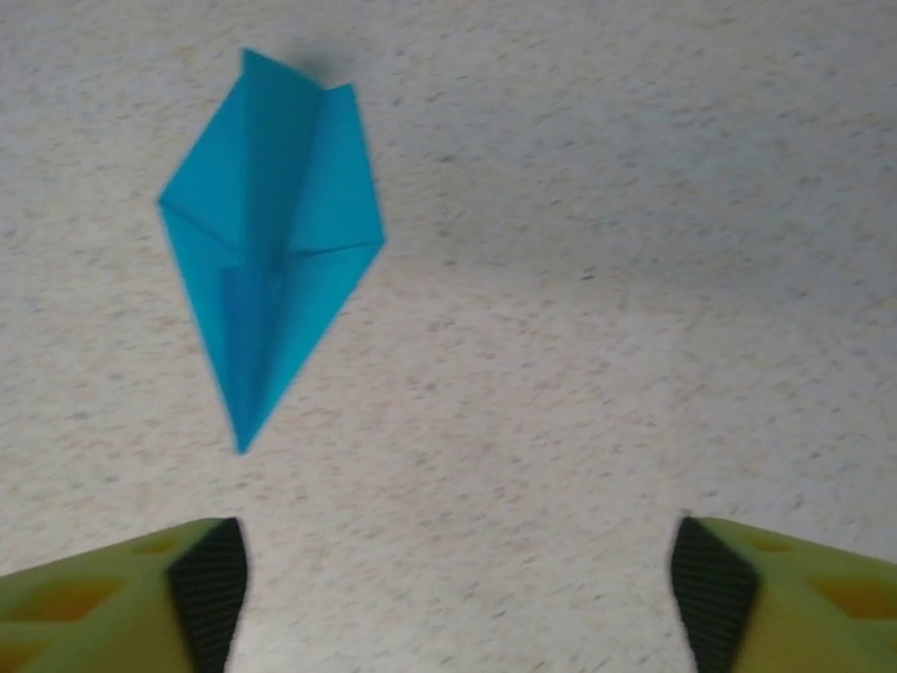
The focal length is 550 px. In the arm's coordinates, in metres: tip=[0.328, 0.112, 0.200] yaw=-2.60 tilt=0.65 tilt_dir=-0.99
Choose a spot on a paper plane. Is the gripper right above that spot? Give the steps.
Paper plane: at (269, 209)
Going straight down, the gripper lands at: (469, 482)
Error right in the image ≈ -0.100 m
Error up in the image ≈ 0.138 m
Image right, in the arm's axes = (cos(yaw), sin(yaw)) = (cos(-2.60), sin(-2.60)) = (-0.857, -0.516)
Image up, in the arm's axes = (-sin(yaw), cos(yaw)) = (0.516, -0.857)
Move = error right · image right + error up · image up = -0.100 · (-0.857, -0.516) + 0.138 · (0.516, -0.857) = (0.157, -0.067) m
Goal = tip + move = (0.328, 0.112) + (0.157, -0.067) = (0.485, 0.045) m
Length of the move = √(0.157² + (-0.067)²) = 0.171 m
Lined up (within 0.02 m)? 0.171 ≥ 0.02, so no
